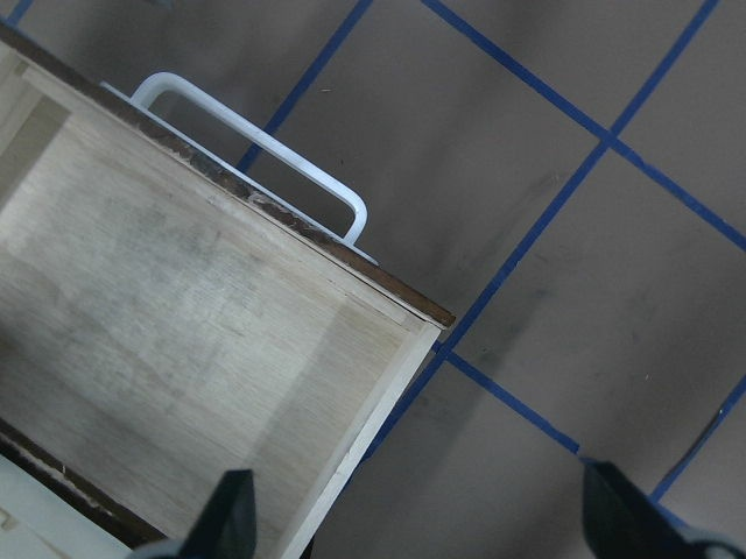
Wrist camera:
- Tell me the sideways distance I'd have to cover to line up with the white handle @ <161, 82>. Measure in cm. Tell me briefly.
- Best guess: 15 centimeters left.
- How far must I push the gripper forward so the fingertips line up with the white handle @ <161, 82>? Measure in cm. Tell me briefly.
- About 20 centimeters along the axis.
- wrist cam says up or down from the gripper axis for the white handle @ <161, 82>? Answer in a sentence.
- Head up to aim at the white handle @ <161, 82>.
